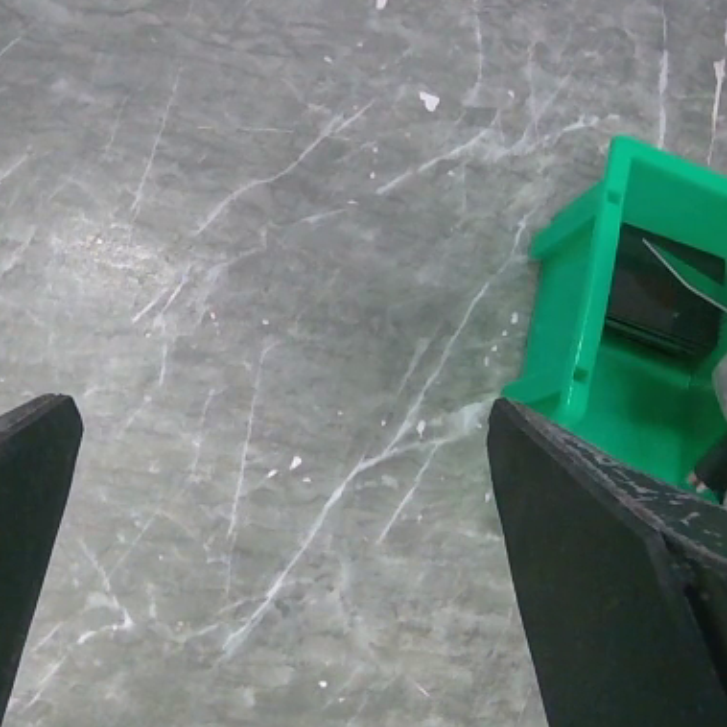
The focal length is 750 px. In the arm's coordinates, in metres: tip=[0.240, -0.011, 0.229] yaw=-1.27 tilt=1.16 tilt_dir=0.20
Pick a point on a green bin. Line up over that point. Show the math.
Green bin: at (643, 405)
Where the gripper would land: (219, 492)
Error right in the image ≈ 0.230 m
Error up in the image ≈ 0.050 m
Image right, in the arm's axes = (cos(yaw), sin(yaw)) = (cos(-1.27), sin(-1.27)) = (0.296, -0.955)
Image up, in the arm's axes = (-sin(yaw), cos(yaw)) = (0.955, 0.296)
Move = error right × image right + error up × image up = 0.230 × (0.296, -0.955) + 0.050 × (0.955, 0.296) = (0.116, -0.205) m
New position = tip + move = (0.240, -0.011) + (0.116, -0.205) = (0.356, -0.216) m
Distance to move = √(0.116² + (-0.205)²) = 0.236 m
Lined up to begin with (within 0.02 m)? 0.236 ≥ 0.02, so no
